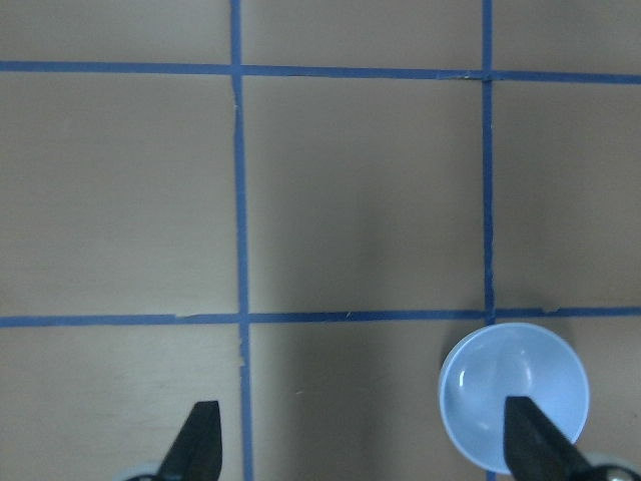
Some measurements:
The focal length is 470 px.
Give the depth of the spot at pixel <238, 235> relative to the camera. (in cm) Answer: 44.1 cm
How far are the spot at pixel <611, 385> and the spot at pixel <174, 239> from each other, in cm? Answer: 46.1 cm
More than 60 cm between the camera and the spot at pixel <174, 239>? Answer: no
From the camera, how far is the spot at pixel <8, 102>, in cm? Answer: 41.9 cm
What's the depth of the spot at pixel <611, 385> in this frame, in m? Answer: 0.480 m
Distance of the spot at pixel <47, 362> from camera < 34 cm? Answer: no
